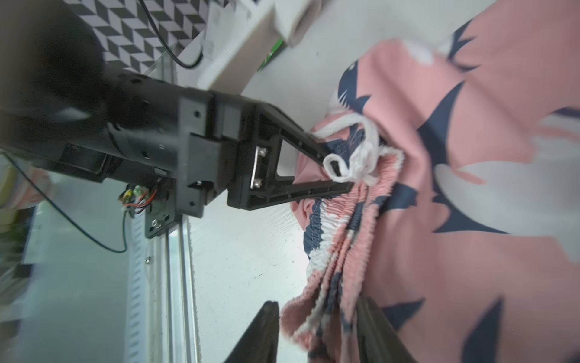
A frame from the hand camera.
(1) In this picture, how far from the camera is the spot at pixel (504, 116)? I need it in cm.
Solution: 13.6
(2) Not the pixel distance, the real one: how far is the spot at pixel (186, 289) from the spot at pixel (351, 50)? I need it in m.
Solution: 0.337
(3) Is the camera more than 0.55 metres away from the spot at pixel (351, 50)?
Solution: No.
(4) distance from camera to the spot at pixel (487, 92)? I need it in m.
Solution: 0.146
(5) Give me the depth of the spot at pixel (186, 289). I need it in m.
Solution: 0.257
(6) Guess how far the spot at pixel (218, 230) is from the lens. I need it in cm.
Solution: 24.7
